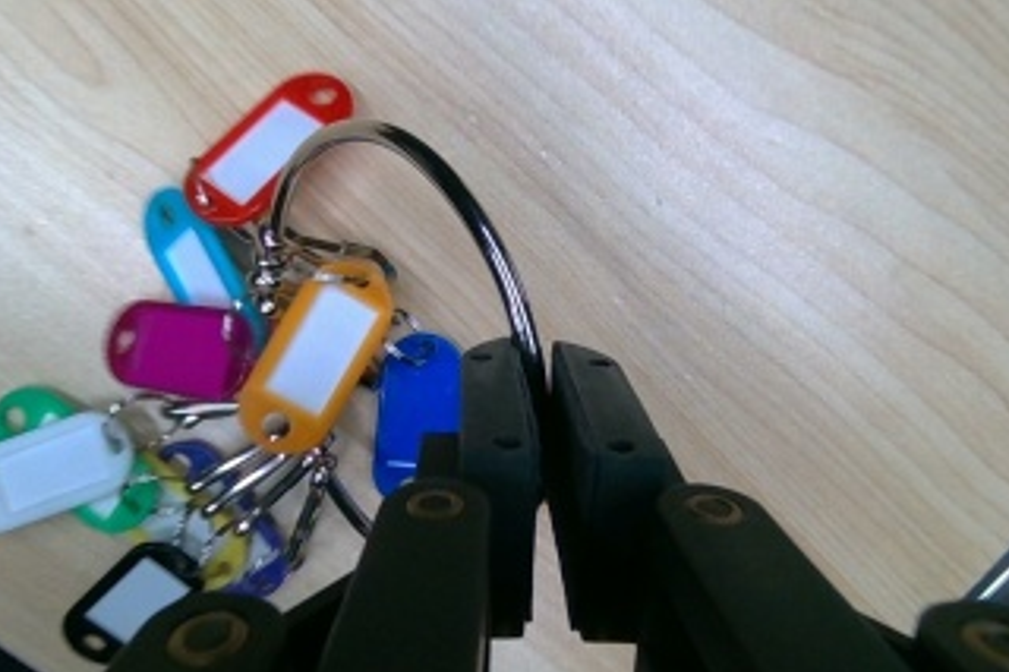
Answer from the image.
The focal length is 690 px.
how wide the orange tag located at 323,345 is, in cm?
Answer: 2.1cm.
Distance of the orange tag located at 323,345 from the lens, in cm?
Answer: 15.2cm.
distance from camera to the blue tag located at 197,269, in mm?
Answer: 165mm.
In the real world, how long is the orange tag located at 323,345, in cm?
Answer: 4.9cm.
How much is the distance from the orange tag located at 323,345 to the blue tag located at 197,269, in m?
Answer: 0.040m.
